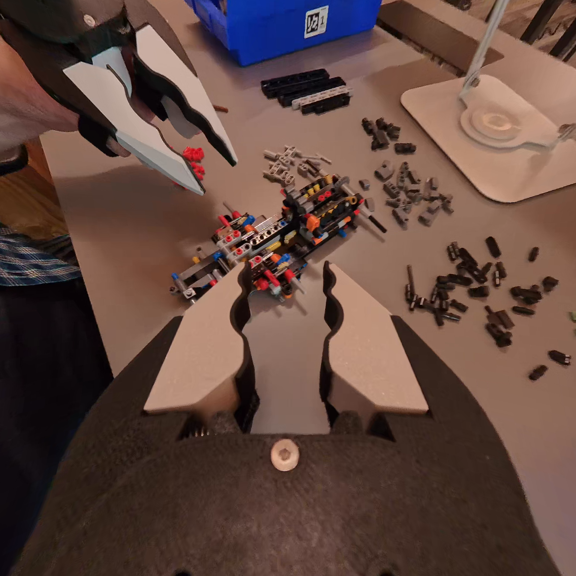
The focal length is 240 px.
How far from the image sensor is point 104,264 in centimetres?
24.3

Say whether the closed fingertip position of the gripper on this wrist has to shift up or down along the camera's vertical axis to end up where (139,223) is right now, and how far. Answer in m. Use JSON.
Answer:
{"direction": "up", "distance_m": 0.055}

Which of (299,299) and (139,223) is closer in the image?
(299,299)

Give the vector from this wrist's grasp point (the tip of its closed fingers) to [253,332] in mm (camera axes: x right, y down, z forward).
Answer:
(-31, 54, 63)

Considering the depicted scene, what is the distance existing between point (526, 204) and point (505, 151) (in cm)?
8.3

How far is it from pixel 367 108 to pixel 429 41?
0.229 meters

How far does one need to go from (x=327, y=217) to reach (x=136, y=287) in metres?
0.195

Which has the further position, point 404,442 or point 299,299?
point 299,299

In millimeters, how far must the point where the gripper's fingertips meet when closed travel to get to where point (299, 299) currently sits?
81

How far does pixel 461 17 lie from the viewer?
0.455 m

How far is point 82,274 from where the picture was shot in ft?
0.786

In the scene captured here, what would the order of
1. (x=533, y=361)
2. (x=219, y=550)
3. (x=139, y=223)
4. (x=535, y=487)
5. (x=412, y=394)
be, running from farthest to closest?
(x=139, y=223), (x=533, y=361), (x=535, y=487), (x=412, y=394), (x=219, y=550)

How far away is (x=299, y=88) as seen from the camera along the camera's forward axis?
355mm

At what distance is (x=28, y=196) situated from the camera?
0.565 m

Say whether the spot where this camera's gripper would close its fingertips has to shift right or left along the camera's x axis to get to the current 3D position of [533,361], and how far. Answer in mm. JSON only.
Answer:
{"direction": "right", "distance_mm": 208}

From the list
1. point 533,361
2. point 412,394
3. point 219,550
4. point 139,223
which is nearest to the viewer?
point 219,550

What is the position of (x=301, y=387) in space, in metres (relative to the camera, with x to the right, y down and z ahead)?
(0.011, 0.082, 0.198)

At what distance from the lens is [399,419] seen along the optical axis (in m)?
0.060

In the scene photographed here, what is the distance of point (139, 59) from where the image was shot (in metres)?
0.172

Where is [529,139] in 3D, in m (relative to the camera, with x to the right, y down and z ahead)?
(0.305, -0.187, 0.305)

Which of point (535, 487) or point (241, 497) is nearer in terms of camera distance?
point (241, 497)

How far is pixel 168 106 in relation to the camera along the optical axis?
20.9 cm

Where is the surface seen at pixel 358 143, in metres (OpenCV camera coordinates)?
(0.092, -0.189, 0.316)

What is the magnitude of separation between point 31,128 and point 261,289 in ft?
0.857

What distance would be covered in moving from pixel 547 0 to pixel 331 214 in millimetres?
2102

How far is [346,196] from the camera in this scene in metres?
0.255

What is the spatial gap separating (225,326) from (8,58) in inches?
10.65
